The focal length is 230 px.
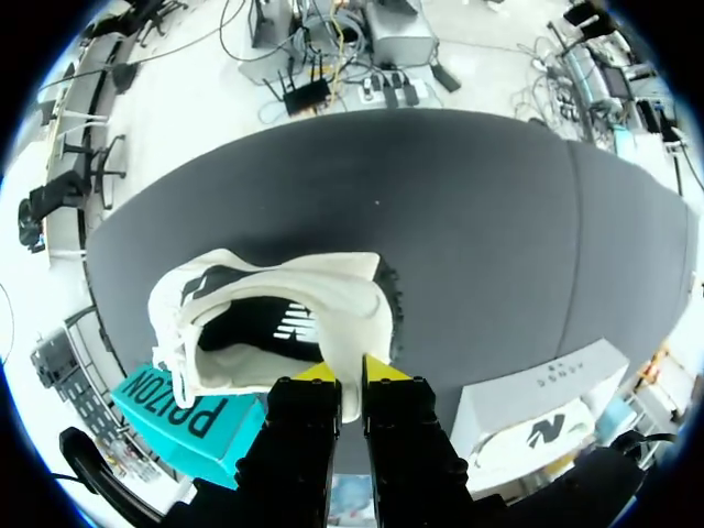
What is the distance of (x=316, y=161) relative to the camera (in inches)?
9.63

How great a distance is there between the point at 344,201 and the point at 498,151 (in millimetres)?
203

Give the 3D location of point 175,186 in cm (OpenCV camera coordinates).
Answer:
(-27.8, -13.1, 26.8)

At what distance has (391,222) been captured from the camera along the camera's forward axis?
254 mm

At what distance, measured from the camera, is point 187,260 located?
29.6cm

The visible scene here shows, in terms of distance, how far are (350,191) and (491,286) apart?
0.210m

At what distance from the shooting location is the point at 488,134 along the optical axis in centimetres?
21.2

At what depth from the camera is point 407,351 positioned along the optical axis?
0.293 meters

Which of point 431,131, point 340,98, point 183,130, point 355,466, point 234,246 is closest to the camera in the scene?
point 431,131

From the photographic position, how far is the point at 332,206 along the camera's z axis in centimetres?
25.6

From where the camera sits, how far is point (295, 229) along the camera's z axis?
0.267 m

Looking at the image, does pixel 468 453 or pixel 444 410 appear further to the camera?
pixel 444 410

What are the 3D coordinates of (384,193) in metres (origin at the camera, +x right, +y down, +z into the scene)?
(0.035, -0.085, 0.246)

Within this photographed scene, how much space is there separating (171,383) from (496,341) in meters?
0.623

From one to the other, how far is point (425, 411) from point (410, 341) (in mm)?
231

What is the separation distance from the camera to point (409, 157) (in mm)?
233

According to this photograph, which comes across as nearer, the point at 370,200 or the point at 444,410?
the point at 370,200

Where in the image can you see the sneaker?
[276,319]
